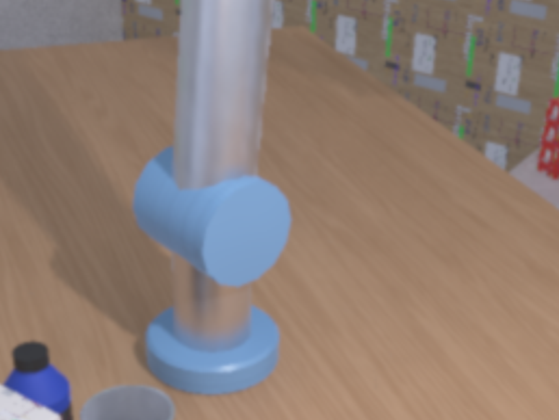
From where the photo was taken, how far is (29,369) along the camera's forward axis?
0.849 metres

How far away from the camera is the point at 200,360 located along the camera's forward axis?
101.6 centimetres

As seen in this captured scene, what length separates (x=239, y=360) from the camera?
101.7cm

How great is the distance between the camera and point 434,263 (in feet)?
4.208

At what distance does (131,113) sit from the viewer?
1.709m

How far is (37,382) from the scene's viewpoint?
33.64 inches
